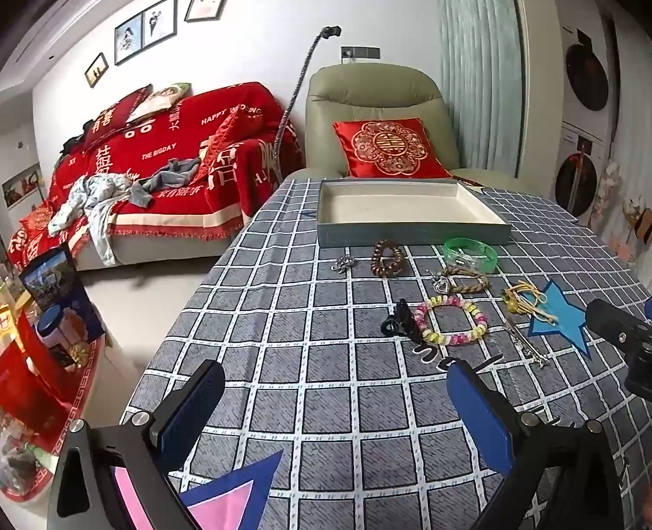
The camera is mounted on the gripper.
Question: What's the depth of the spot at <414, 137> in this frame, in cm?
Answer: 101

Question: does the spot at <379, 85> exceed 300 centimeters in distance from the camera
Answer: no

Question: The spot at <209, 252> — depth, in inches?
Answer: 45

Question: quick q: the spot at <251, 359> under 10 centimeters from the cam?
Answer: no

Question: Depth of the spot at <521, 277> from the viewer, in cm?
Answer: 27

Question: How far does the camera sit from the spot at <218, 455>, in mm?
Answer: 137

